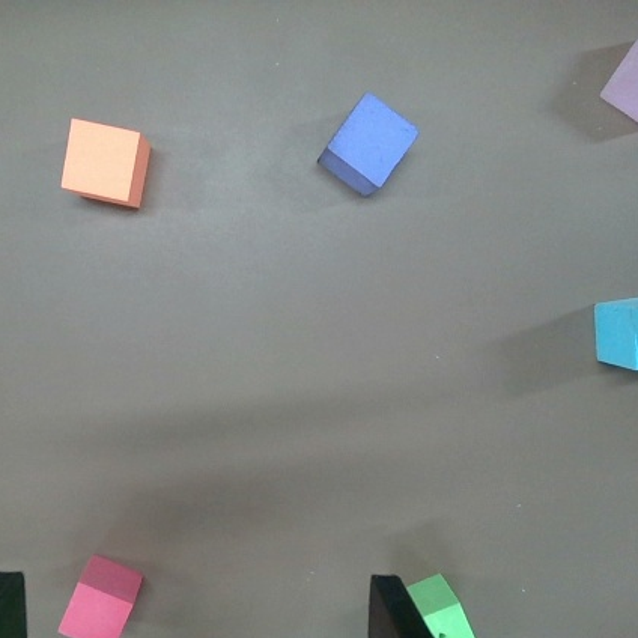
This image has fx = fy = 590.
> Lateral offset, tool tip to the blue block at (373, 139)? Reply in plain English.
It's 12.8cm to the right.
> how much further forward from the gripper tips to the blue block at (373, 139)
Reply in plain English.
35.6cm along the approach axis.
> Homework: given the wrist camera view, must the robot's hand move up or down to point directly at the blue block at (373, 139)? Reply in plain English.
Shift up, then it points at the blue block at (373, 139).
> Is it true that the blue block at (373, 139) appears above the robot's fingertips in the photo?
Yes.
